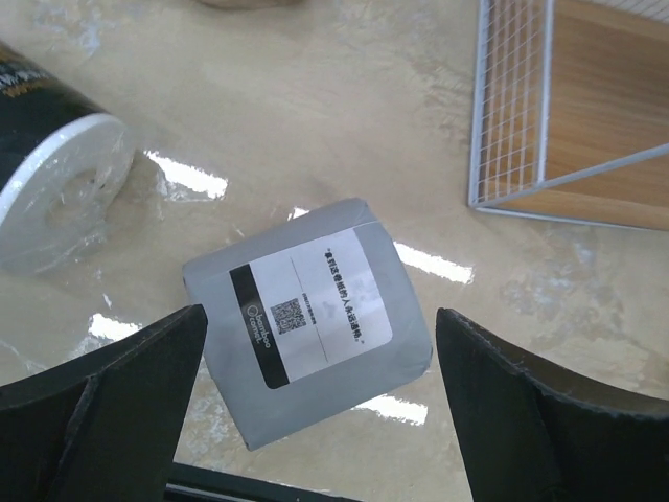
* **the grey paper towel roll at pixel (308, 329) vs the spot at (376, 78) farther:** The spot at (376, 78)
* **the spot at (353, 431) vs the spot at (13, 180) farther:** The spot at (353, 431)
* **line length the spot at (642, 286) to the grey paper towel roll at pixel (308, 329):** 13.1 inches
